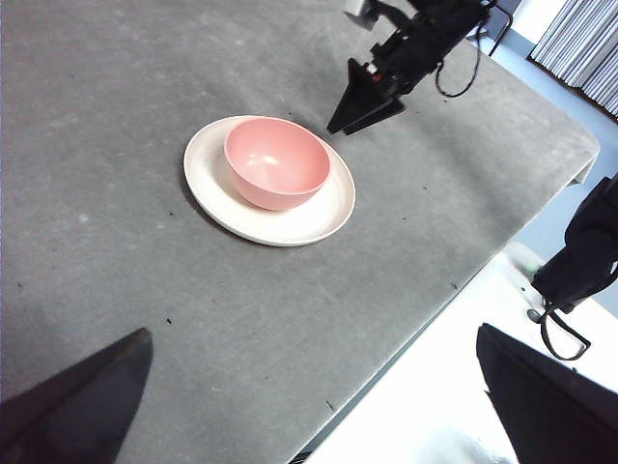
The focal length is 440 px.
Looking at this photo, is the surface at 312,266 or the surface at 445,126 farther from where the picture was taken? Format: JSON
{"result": "surface at 445,126"}
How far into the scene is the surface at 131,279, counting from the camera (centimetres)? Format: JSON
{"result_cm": 39.9}
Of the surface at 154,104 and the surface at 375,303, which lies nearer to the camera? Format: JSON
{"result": "surface at 375,303"}
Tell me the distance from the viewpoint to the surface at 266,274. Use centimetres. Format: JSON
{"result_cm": 44.8}
